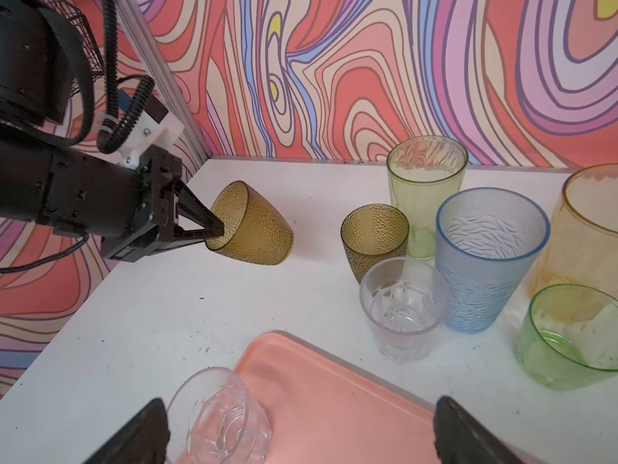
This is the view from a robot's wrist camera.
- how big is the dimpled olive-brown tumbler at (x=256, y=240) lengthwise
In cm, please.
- 9.4 cm
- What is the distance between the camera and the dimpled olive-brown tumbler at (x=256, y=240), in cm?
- 29.1 cm
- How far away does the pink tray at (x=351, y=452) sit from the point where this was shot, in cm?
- 28.7 cm
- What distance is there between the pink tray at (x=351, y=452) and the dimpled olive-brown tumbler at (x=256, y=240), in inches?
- 8.7 in
